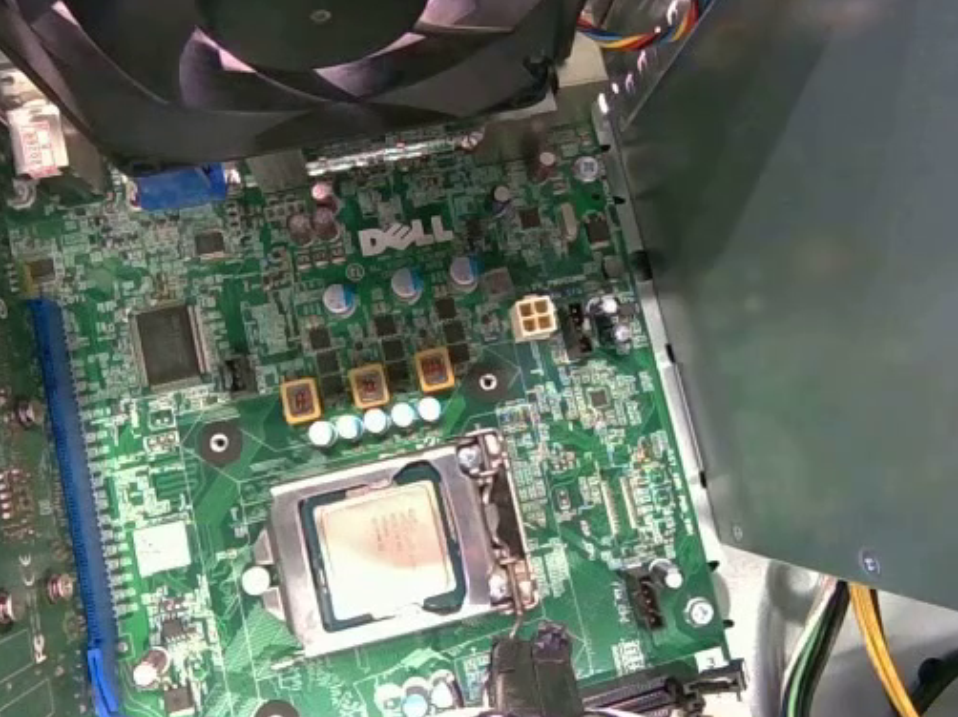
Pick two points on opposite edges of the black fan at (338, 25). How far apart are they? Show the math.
Physical size ≈ 9.4 cm
Edge pixels: (0, 25), (573, 25)
Apparent size = 573 - 0 = 573 px
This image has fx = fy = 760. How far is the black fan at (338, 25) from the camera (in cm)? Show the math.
Distance from the camera = focal length * physical size / apparent size = 760 * 9.4 / 573 = 12.5 cm
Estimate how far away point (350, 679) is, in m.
0.20
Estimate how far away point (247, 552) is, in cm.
20.1
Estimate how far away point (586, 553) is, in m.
0.21
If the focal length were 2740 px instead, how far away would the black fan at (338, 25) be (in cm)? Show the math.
Distance from the camera = focal length * physical size / apparent size = 2740 * 9.4 / 573 = 44.9 cm
